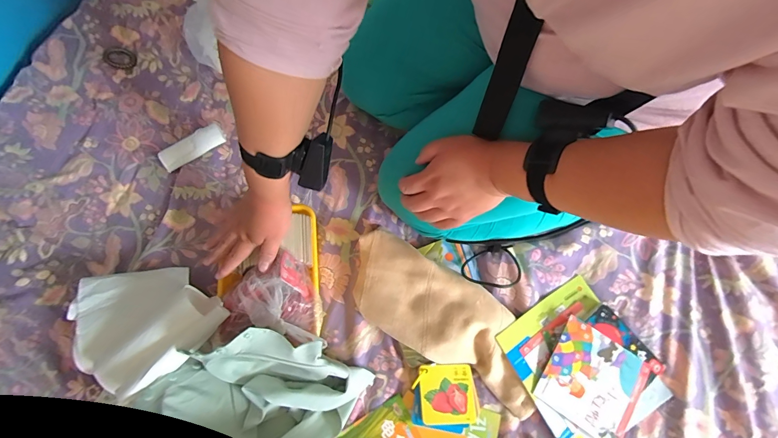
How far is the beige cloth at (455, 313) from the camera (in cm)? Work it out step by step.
Opposite edges: (352, 292), (535, 408)
Real span ~ 33.6 cm
Span in the image = sqrt((535 - 352)**2 + (408 - 292)**2) = 217 px
Focal length ~ 340 px
Depth = focal length * real span / span in the image = 340 * 33.6 / 217 = 52.6 cm
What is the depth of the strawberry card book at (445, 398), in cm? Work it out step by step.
Opposite edges: (447, 364), (447, 432)
Real span ~ 10.2 cm
Span in the image = 432 - 364 = 68 px
Depth = focal length * real span / span in the image = 340 * 10.2 / 68 = 51.0 cm
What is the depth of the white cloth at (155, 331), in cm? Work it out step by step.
Opposite edges: (67, 314), (229, 314)
Real span ~ 23.1 cm
Span in the image = 229 - 67 = 162 px
Depth = focal length * real span / span in the image = 340 * 23.1 / 162 = 48.5 cm
